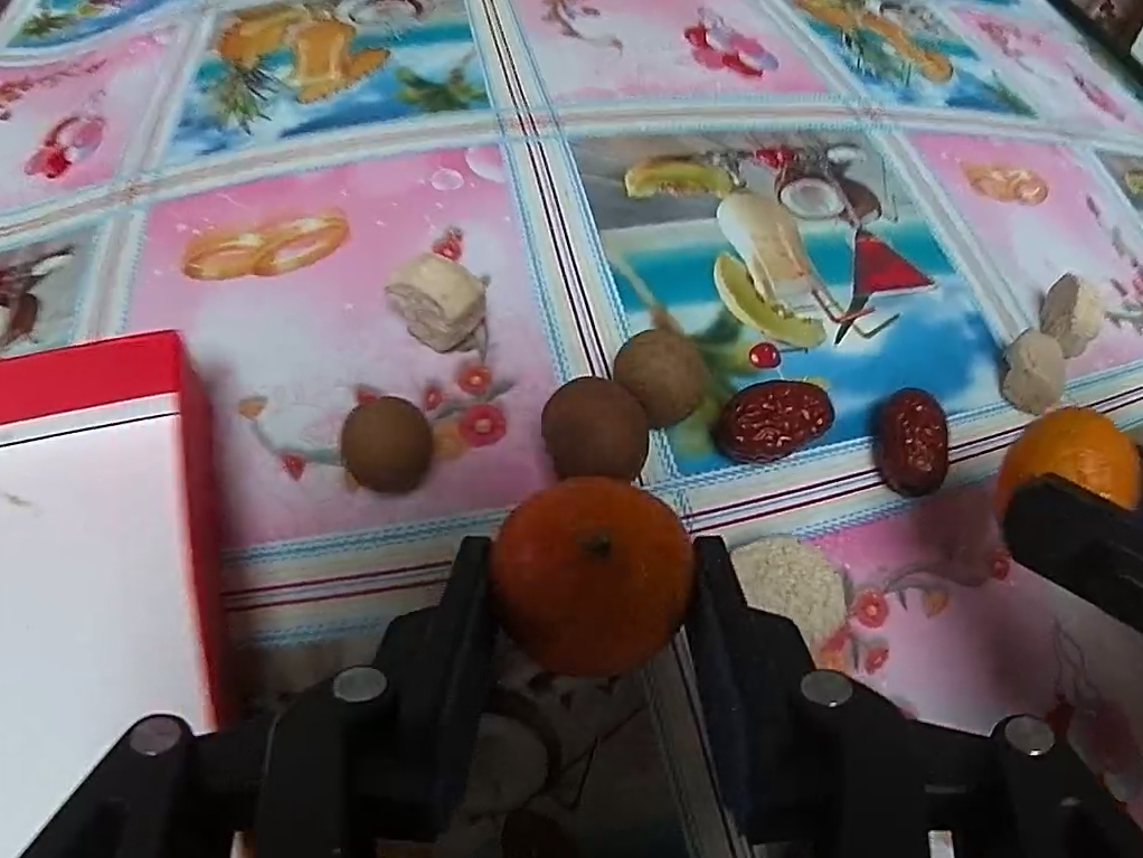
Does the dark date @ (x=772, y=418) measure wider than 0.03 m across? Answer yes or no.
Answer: No
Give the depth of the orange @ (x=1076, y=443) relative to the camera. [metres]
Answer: 0.109 m
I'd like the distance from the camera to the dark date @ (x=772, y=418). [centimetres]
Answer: 15.8 cm
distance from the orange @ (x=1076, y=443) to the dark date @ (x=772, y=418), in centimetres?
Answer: 7.1 cm
